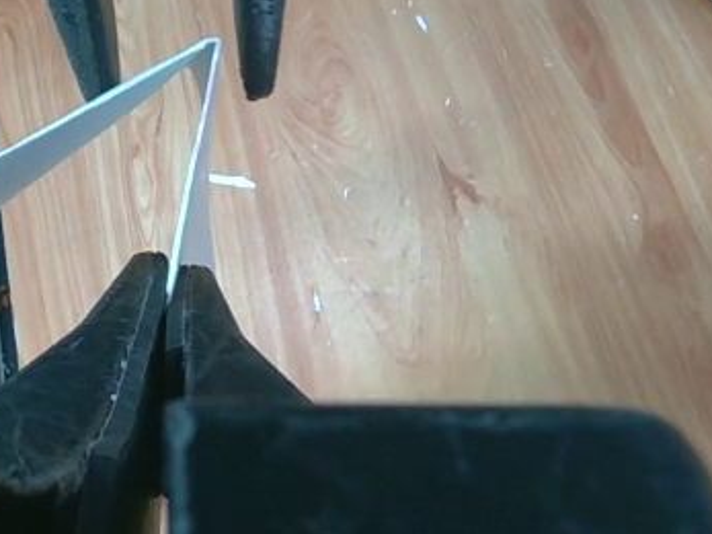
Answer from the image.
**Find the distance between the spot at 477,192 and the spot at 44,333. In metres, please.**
About 0.194 m, straight-line.

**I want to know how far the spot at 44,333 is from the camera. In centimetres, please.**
37.8 cm, roughly.

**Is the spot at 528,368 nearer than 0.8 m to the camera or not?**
yep

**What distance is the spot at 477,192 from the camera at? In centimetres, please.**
It's about 34.8 cm away.

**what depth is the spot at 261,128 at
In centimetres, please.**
I'd estimate 37.6 cm.

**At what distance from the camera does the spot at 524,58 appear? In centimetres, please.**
Roughly 35.7 cm.

